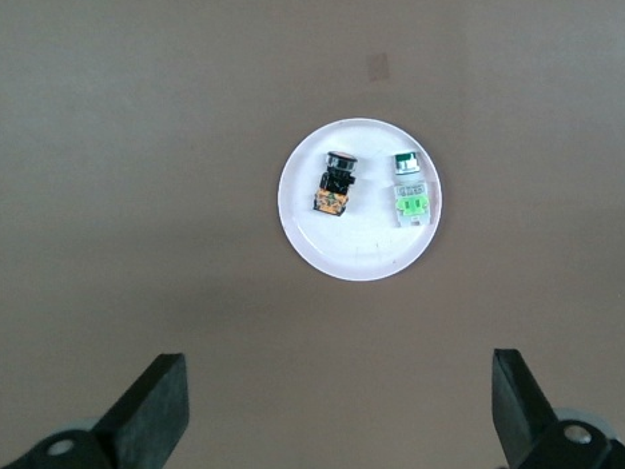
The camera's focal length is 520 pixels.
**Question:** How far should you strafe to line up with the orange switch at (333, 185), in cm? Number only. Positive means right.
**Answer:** -3.7

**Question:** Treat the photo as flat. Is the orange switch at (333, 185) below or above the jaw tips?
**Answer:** above

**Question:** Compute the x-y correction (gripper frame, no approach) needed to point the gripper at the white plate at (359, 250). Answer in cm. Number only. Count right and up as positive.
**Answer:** [-0.8, -7.3]

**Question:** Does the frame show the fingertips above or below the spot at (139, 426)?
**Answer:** above

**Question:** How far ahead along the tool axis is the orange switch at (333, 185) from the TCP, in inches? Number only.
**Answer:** 16.2

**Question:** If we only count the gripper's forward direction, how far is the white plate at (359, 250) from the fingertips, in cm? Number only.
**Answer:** 43.4

